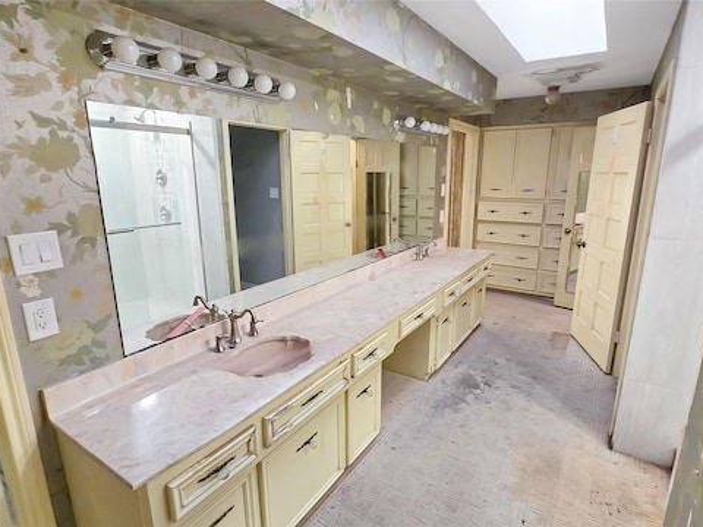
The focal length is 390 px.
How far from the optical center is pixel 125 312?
1449mm

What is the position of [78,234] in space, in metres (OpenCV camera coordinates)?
(-0.88, -0.09, 1.26)

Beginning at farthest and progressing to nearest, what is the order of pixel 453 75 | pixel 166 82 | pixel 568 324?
pixel 568 324 → pixel 453 75 → pixel 166 82

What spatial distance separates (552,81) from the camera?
3595mm

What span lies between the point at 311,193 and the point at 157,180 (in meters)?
0.94

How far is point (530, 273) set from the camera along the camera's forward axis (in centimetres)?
474

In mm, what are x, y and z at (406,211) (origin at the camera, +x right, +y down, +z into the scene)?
(484, -457, 3438)

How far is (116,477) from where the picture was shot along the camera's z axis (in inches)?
40.2

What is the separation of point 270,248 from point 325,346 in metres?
0.69

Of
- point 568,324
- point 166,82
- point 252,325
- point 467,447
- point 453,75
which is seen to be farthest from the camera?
point 568,324

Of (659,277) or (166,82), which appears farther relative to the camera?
(659,277)

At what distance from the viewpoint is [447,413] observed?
252cm

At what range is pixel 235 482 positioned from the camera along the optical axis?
50.2 inches

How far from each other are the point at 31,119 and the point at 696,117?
8.31 feet

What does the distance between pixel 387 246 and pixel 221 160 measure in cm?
167

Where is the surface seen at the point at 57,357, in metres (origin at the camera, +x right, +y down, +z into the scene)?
(-0.93, 0.30, 1.25)

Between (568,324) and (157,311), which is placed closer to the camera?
(157,311)

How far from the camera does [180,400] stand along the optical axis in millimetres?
1320

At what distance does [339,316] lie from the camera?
210cm

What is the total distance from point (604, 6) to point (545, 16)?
63cm

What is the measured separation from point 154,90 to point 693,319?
101 inches

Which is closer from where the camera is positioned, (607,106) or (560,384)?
(560,384)

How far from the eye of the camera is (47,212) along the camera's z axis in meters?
1.19
